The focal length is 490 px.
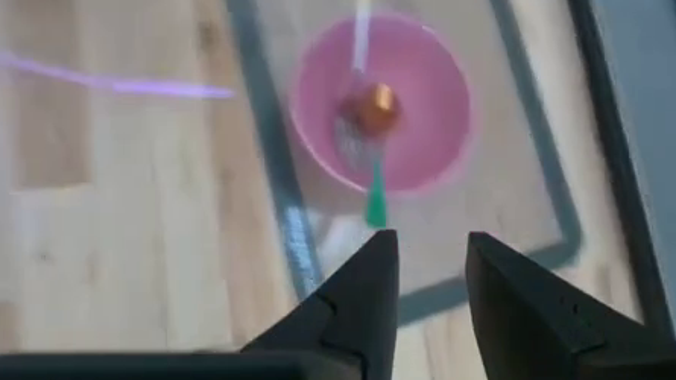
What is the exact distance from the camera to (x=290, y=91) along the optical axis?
43.3 centimetres

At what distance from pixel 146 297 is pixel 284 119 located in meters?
0.175

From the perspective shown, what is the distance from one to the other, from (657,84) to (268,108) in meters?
1.740

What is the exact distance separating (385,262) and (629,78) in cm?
190.2

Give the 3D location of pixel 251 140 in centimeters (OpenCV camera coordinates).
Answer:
(-7.1, -4.2, 41.9)

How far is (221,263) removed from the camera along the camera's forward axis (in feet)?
1.303

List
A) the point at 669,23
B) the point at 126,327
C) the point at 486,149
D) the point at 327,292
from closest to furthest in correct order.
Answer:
the point at 327,292 → the point at 126,327 → the point at 486,149 → the point at 669,23

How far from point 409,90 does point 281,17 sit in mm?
132

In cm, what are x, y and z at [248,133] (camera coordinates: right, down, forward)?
(-7.4, -4.8, 41.9)

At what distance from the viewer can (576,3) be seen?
1.721ft

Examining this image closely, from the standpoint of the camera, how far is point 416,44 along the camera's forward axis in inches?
15.76

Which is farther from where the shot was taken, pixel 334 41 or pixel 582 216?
pixel 582 216

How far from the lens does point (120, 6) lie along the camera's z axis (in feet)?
1.348

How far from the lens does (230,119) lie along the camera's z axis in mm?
418

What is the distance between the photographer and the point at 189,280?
1.280 ft

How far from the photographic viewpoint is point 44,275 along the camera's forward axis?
369 millimetres

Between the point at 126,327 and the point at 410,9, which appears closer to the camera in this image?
the point at 126,327
